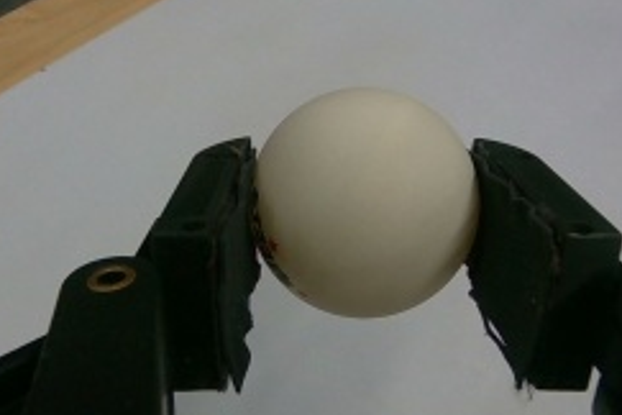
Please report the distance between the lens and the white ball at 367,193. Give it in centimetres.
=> 8.9 centimetres.
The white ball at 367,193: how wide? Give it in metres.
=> roughly 0.038 metres
